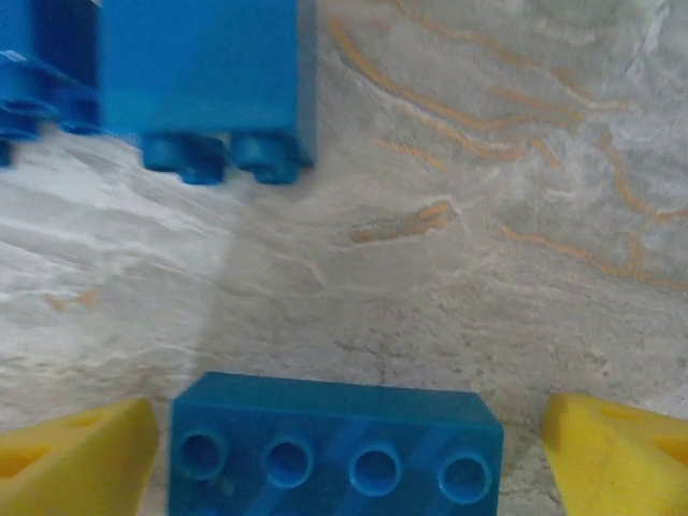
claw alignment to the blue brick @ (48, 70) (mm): 53 to the left, 71 up
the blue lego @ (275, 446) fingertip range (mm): 21
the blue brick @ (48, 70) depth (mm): 73
